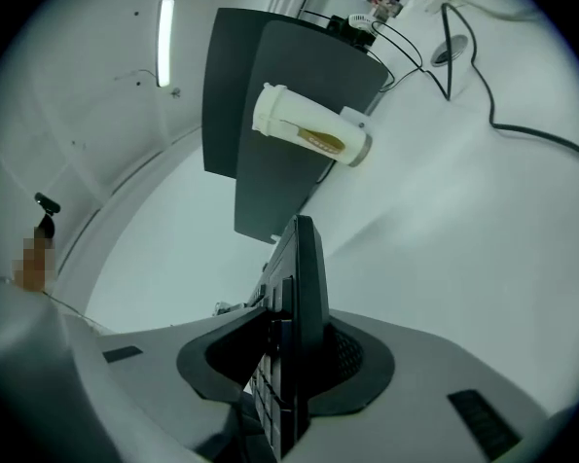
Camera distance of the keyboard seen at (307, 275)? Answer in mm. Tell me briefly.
It's 87 millimeters away.
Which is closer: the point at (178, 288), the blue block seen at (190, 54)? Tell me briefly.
I can't find the blue block in this picture.
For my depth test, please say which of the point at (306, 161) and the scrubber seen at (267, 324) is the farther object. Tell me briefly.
I don't see the scrubber anywhere in the frame.
